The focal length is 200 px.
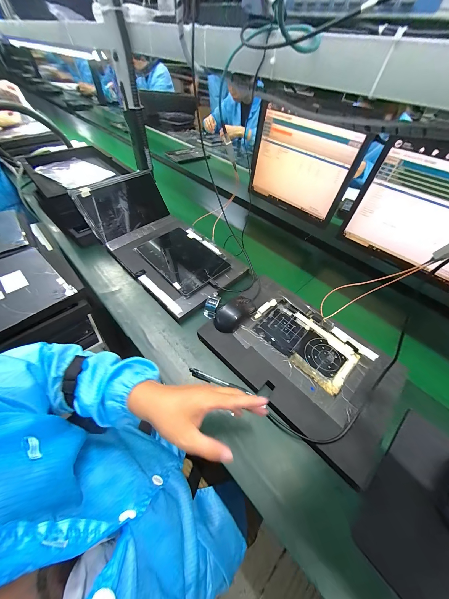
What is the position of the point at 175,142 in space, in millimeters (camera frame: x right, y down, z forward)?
(-326, -1043, 1352)

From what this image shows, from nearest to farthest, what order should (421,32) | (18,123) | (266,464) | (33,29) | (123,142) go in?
(421,32) → (266,464) → (33,29) → (18,123) → (123,142)

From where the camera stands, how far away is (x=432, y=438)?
38.4cm

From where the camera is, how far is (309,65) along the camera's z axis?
30.9 centimetres

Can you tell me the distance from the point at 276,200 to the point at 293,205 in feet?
0.281

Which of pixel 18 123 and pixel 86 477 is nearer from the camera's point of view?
pixel 86 477

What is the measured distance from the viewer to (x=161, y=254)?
58.6 cm

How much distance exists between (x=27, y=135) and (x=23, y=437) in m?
1.221

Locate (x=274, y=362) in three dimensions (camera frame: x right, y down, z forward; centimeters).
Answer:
(10.5, 13.2, 42.7)

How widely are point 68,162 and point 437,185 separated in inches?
45.25

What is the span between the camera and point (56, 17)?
58.1 centimetres

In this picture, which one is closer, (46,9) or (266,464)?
(266,464)

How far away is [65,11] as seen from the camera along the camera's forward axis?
524 mm

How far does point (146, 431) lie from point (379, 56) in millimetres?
747

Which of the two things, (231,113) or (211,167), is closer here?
(211,167)

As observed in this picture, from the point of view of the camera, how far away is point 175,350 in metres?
0.460

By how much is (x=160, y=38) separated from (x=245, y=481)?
0.955 metres

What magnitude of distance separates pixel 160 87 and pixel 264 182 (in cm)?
157.7

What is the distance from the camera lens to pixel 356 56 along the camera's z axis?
270mm

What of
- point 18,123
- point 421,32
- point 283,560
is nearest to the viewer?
point 421,32

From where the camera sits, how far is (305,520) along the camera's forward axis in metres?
0.317

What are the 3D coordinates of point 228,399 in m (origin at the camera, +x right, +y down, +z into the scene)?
(0.005, 0.137, 0.277)

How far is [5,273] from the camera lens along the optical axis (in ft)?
1.616
